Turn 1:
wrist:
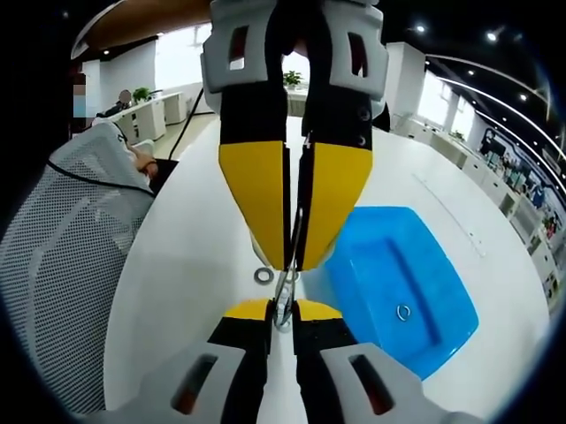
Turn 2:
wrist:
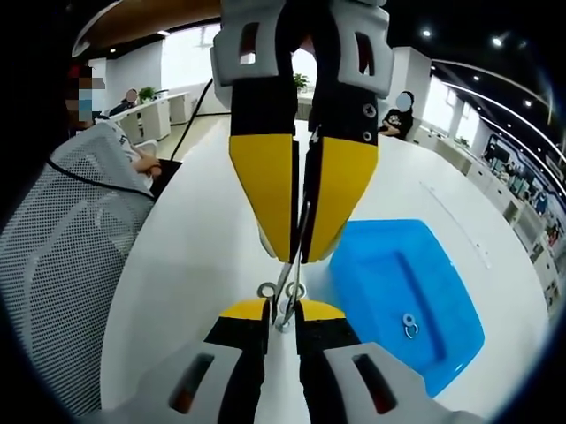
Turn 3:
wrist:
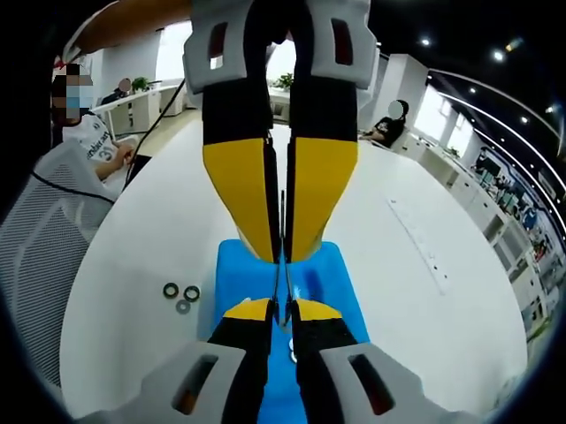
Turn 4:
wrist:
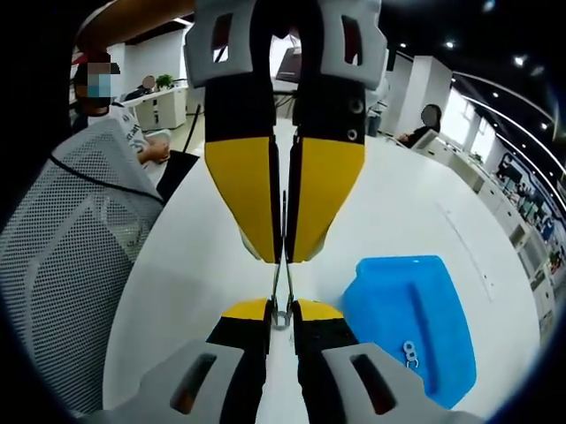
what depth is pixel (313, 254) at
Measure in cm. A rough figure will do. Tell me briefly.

About 7 cm from the camera.

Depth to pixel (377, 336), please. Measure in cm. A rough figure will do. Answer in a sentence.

Pixel (377, 336) sits about 14 cm away.

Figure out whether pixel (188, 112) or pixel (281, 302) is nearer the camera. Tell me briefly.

Pixel (281, 302), by the look of it.

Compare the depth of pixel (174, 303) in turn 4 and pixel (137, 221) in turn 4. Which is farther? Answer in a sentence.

Pixel (137, 221) in turn 4 is further away.

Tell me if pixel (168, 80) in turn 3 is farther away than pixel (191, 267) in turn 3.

Yes.

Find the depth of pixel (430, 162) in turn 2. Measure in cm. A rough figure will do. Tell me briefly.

Depth: 58 cm.

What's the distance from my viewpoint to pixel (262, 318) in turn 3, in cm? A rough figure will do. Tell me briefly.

Around 8 cm.

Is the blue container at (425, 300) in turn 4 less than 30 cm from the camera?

Yes.

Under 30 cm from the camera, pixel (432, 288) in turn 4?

Yes.

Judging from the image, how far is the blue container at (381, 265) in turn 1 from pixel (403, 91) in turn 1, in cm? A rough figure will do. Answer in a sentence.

That's roughly 466 cm.

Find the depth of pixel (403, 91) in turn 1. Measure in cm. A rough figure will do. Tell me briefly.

About 287 cm.

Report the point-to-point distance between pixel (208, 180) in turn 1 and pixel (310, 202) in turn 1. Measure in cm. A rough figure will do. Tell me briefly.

About 27 cm, straight-line.

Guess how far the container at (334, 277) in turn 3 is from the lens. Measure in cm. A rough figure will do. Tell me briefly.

Roughly 18 cm.

